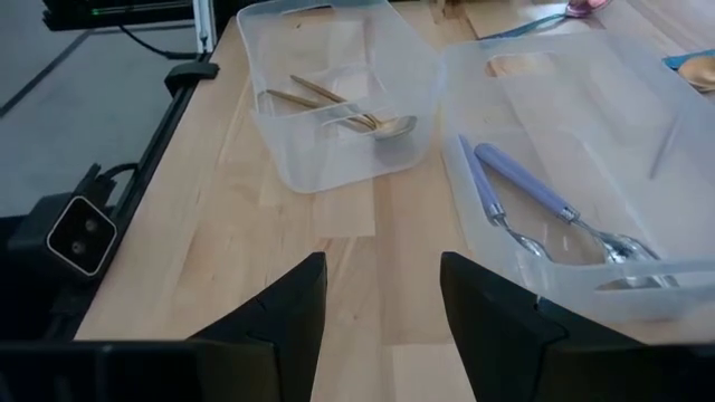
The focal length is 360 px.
(1) Judge whether the spot at x=267, y=293 lies more than 40 mm away from the camera.
Solution: Yes.
(2) Judge whether the spot at x=127, y=290 lies more than 200 mm away from the camera.
Solution: Yes.
(3) Judge whether the spot at x=263, y=246 lies more than 600 mm away from the camera.
Solution: No.
(4) Judge whether the spot at x=258, y=65 lies more than 600 mm away from the camera.
Solution: No.
(5) Judge whether the spot at x=43, y=190 lies more than 700 mm away from the camera.
Solution: Yes.
